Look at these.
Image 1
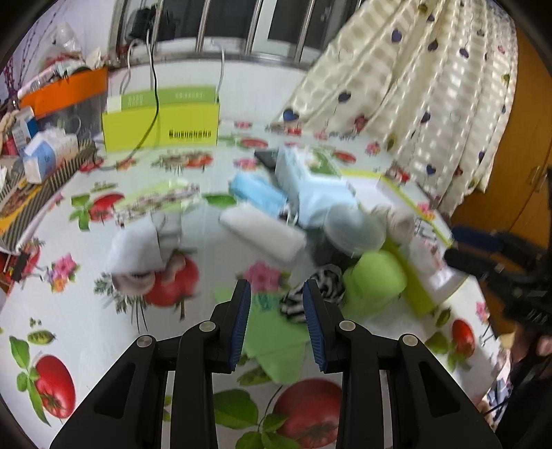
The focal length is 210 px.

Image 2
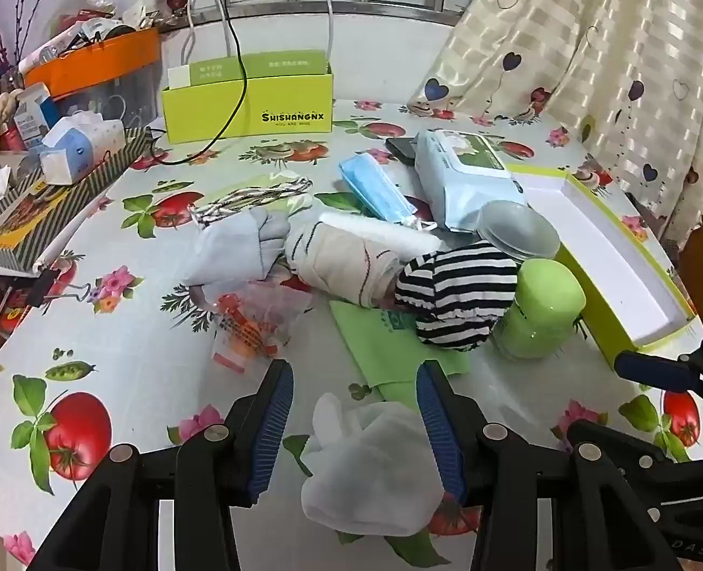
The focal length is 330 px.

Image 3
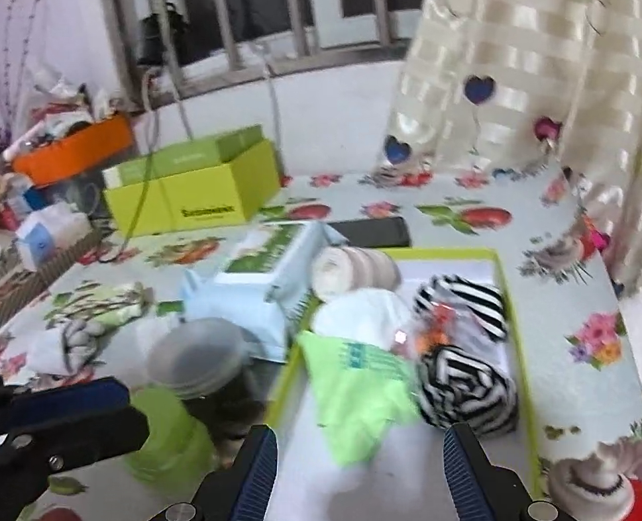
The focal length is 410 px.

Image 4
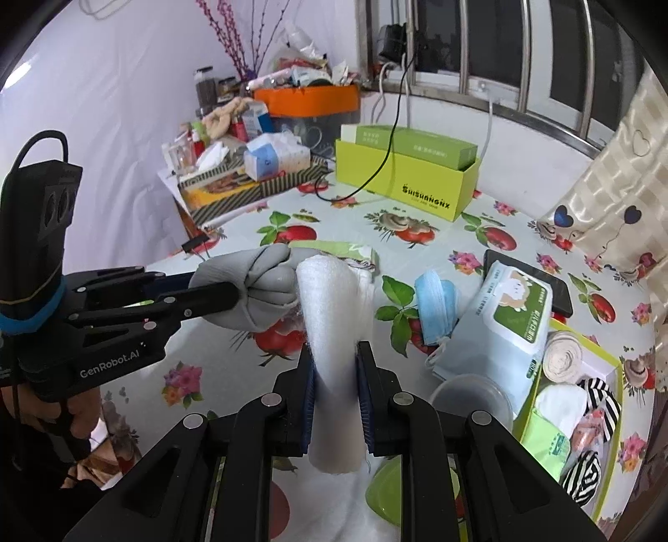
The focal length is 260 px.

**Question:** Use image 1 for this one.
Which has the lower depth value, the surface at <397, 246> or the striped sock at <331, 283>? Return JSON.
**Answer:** {"value": "striped sock at <331, 283>"}

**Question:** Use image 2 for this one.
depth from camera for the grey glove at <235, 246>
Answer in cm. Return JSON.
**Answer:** {"value_cm": 23.0}

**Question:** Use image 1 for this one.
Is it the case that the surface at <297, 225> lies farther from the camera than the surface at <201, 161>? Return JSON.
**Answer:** {"value": false}

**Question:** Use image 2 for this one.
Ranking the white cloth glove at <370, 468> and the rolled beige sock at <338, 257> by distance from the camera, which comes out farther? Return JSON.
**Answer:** {"value": "rolled beige sock"}

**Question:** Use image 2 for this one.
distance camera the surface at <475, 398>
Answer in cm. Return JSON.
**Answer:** {"value_cm": 19.6}

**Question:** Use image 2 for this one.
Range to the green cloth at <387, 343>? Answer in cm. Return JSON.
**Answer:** {"value_cm": 21.3}

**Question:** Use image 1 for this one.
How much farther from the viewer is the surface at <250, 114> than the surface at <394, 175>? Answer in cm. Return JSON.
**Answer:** {"value_cm": 9.6}

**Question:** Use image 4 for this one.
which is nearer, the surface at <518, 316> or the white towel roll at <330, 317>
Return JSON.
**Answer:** {"value": "white towel roll at <330, 317>"}

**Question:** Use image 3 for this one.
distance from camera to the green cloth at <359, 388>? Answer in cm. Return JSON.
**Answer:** {"value_cm": 25.3}

